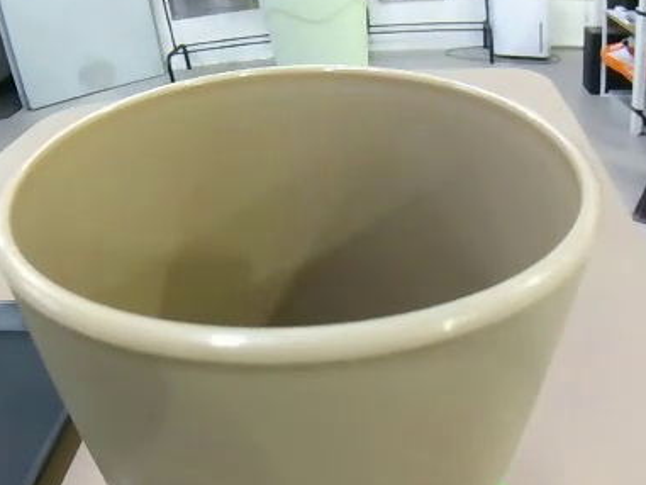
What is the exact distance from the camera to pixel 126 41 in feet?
12.657

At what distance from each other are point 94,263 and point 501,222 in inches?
2.72

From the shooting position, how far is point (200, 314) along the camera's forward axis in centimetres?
12.5

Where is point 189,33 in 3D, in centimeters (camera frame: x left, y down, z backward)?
(86.7, -139.8, -386.1)

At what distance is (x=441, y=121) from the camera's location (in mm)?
108

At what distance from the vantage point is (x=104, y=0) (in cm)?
369.7

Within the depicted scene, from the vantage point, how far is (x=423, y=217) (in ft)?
0.385

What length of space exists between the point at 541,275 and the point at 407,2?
3903mm

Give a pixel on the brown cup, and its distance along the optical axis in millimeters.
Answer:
(300, 387), 54 millimeters

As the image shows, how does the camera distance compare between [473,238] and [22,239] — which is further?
[473,238]

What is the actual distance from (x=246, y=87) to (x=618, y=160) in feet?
8.154

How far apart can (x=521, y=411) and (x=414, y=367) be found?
0.027m

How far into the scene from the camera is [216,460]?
0.202 feet

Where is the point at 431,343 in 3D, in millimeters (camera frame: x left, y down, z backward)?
(-10, 9, -55)

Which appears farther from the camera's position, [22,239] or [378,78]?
[378,78]

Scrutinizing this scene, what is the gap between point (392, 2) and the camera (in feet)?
11.927

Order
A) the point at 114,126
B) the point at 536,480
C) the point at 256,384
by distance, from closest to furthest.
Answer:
the point at 256,384, the point at 114,126, the point at 536,480

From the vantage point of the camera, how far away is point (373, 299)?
13.0 centimetres
